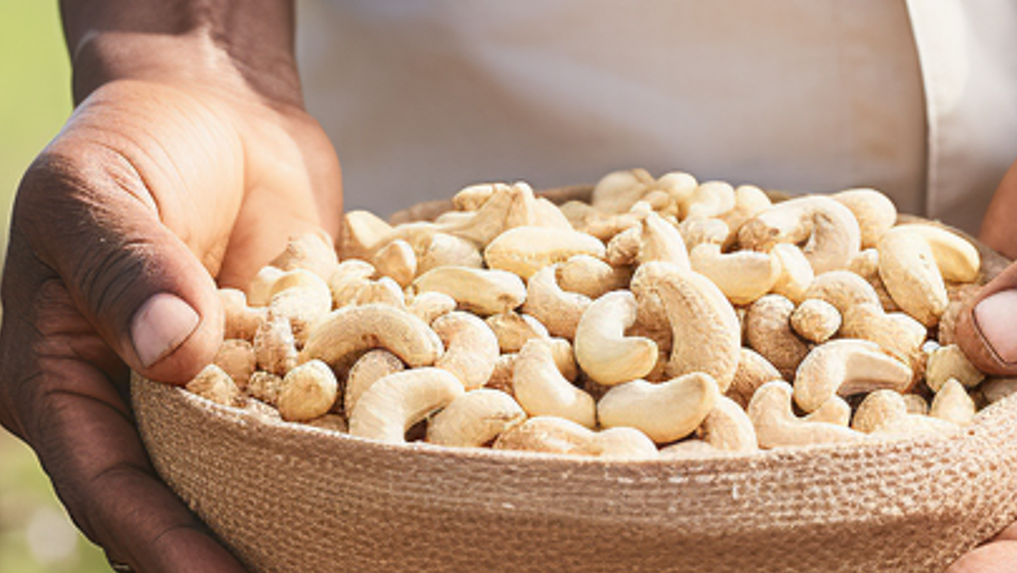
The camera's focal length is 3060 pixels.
true length of the raw cashew kernel at x=694, y=320:
4 centimetres.
true length of the pile of cashew nut at x=611, y=322:
20 centimetres.
true length of the cashew nut at x=372, y=335:
3 centimetres.
width of the raw cashew kernel at x=694, y=320:
2 centimetres.
